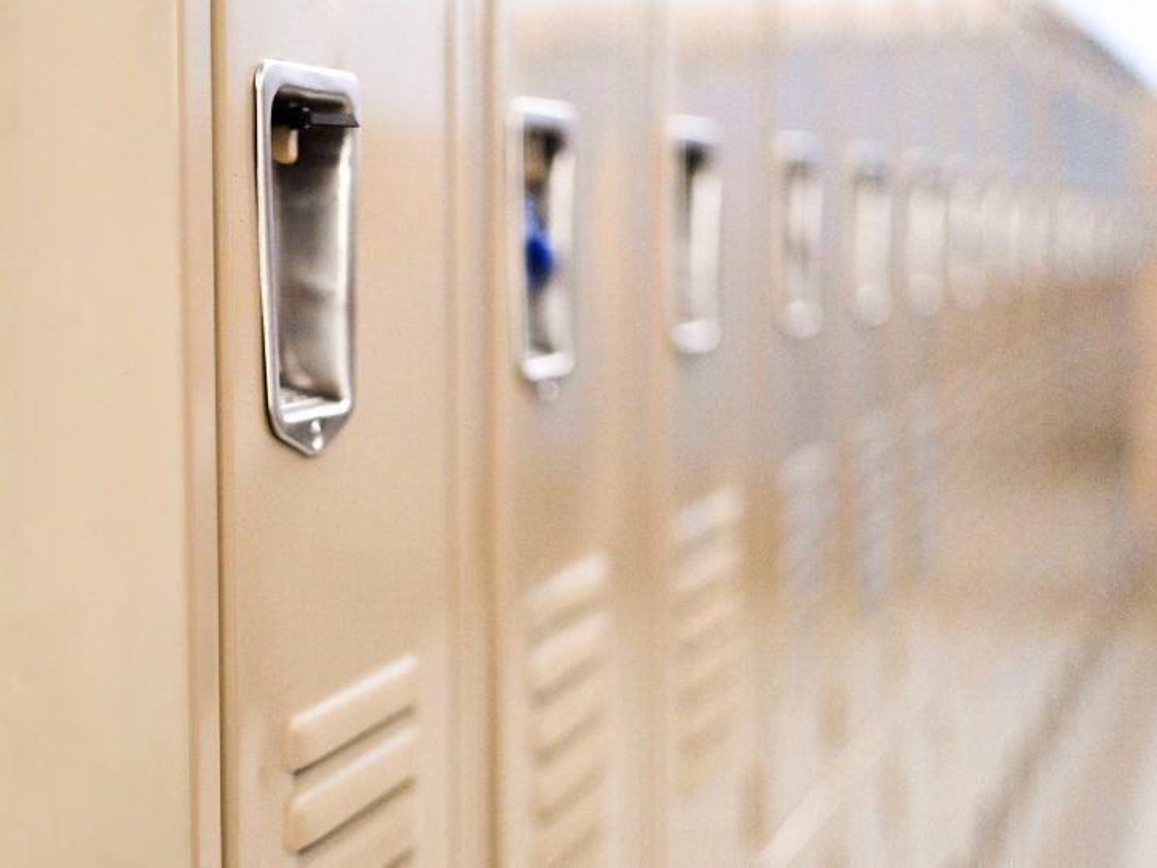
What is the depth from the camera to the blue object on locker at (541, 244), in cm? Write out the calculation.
Edges: (531, 196), (541, 290)
True size parallel to the image plane ~ 8.8 cm
Size in pixels = sqrt((541 - 531)**2 + (290 - 196)**2) = 95 px
Focal length ~ 1660 px
Depth = focal length * true size / size in pixels = 1660 * 8.8 / 95 = 153.8 cm
